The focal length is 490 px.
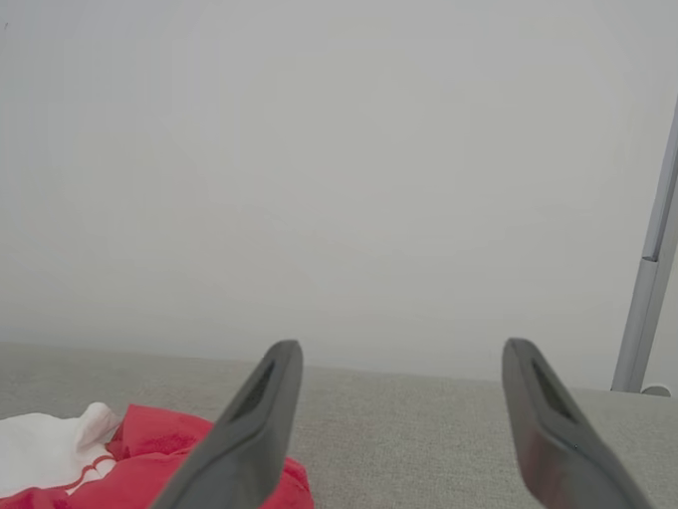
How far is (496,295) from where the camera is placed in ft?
2.045

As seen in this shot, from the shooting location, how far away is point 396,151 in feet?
1.935

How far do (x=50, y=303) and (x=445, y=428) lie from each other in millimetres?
582

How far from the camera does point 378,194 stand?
608 mm

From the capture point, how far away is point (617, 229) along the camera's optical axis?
0.578 metres

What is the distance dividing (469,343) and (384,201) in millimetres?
223

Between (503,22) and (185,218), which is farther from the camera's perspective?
(185,218)

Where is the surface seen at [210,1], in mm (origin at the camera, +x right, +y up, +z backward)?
(-143, 283, -572)

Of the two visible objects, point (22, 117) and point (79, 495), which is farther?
point (22, 117)

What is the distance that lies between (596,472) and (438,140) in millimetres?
544

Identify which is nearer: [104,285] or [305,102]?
[305,102]

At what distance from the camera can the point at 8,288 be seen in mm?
715

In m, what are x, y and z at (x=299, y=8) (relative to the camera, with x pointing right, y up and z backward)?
(-0.044, 0.274, -0.561)

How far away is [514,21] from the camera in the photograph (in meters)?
0.531

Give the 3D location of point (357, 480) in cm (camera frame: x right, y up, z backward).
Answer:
(1.3, -15.7, -33.8)

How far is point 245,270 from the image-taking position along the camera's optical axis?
2.165 ft

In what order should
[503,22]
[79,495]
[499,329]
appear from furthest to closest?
[499,329], [503,22], [79,495]

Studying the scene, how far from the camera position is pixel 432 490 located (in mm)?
329

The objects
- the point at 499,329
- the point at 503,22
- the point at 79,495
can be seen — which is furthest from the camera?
the point at 499,329

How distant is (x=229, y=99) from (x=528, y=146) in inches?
14.06

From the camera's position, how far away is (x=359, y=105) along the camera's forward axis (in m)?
0.581

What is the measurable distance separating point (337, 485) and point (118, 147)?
1.626 ft

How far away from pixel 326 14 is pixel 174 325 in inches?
17.46
